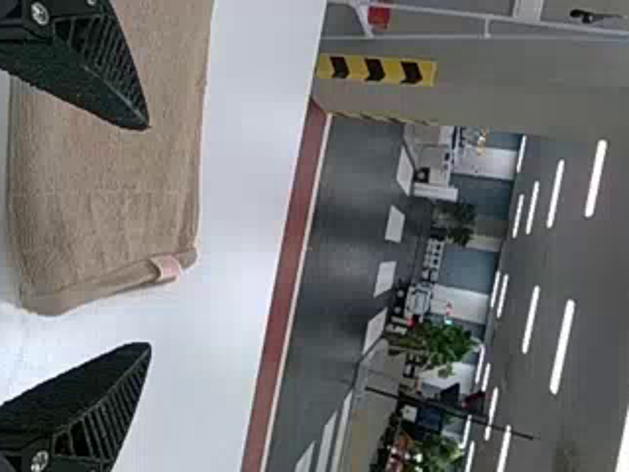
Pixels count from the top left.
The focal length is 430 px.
[request] Which is the far one, the pale pink tag seen at <166, 266> or the white desk seen at <234, 118>?
[reply] white desk
[request] In three-dimensional space, how far apart are the white desk seen at <234, 118> and the pale pink tag seen at <166, 266> (m)? Just the number.
[reply] 0.18
[request] How far does the camera sit from point <295, 179> (m)? Just the number.
[reply] 2.91
[request] Say the depth of point <537, 398>. [m] Just the number.
[reply] 6.39
